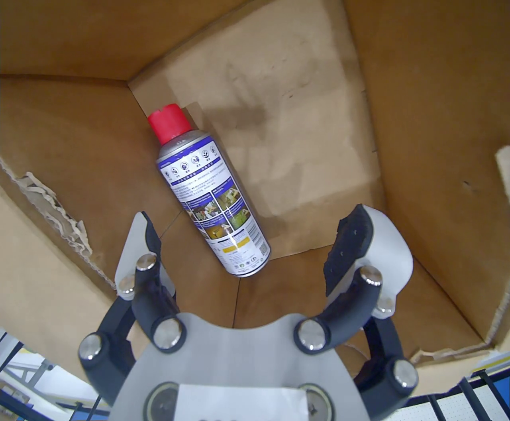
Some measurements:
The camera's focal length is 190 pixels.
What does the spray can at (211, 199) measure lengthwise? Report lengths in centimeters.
19.5

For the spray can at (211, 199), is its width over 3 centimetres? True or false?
True

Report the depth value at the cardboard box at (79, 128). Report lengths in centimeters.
13.1

